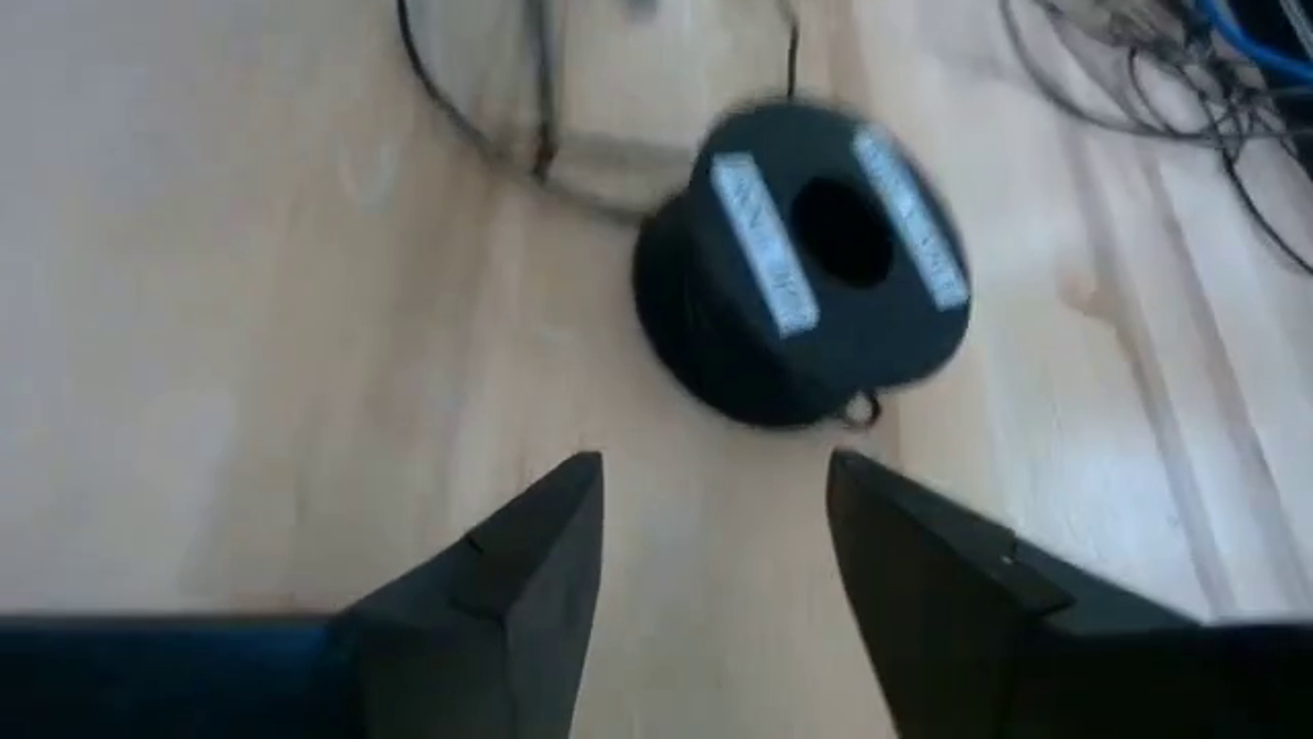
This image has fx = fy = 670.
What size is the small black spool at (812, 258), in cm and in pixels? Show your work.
Real size ≈ 7.1 cm
Edges: (675, 373), (918, 171)
Size in pixels = sqrt((918 - 675)^2 + (373 - 171)^2) = 316 px
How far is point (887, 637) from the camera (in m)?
0.083
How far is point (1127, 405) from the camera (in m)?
0.212
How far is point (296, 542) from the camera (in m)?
0.108
